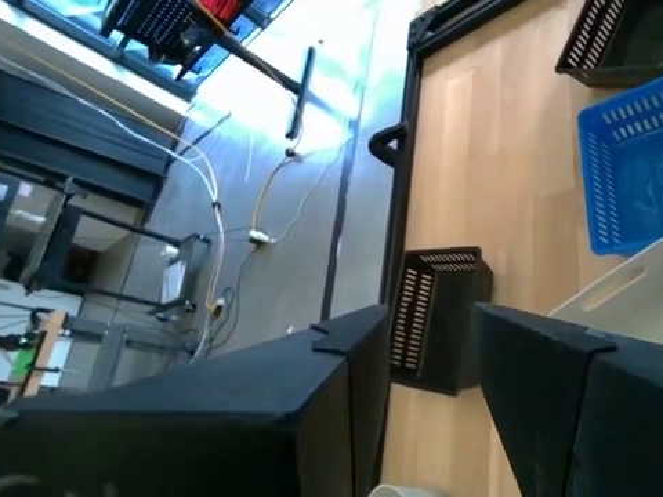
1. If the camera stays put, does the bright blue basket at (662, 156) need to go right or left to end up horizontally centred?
Left.
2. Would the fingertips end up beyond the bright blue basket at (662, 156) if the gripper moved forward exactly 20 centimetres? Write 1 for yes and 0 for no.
0
